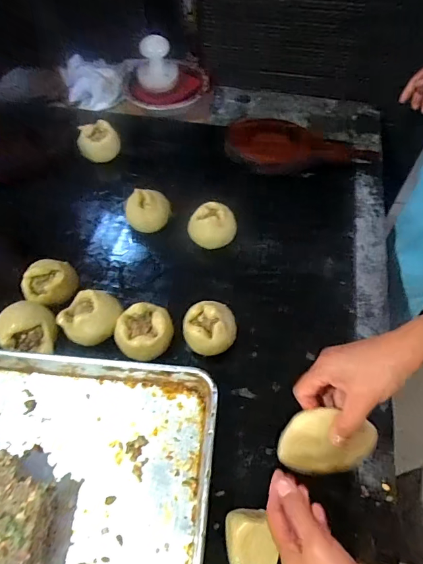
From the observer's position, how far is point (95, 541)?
45.0 centimetres

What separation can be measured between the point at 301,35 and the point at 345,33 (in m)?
0.094

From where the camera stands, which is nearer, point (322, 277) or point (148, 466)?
point (148, 466)

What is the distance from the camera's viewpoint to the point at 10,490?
1.432ft

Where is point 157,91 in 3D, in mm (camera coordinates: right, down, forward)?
(-113, -403, 836)

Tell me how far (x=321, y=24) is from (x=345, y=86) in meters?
0.172

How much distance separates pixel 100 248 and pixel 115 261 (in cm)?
4.0

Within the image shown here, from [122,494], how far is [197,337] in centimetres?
21.1

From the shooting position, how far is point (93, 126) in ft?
2.468

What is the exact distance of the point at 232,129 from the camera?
782 mm

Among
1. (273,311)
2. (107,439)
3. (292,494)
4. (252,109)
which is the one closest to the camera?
(292,494)

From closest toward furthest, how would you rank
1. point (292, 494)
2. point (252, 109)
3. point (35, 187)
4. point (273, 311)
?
point (292, 494), point (273, 311), point (35, 187), point (252, 109)

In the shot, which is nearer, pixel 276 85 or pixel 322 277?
pixel 322 277

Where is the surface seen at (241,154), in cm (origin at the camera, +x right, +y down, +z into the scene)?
(5.9, -25.1, 77.9)

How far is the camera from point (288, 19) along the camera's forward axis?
2.781 ft

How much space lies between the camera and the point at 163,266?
66.0 centimetres

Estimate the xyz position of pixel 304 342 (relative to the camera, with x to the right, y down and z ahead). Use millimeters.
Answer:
(138, 90, 591)

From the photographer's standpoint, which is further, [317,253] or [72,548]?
[317,253]

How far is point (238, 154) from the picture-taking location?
77.7 cm

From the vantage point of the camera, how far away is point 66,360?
0.519 metres

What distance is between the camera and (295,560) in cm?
33.6

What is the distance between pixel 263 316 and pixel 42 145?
530 mm

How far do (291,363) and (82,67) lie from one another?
77.9cm
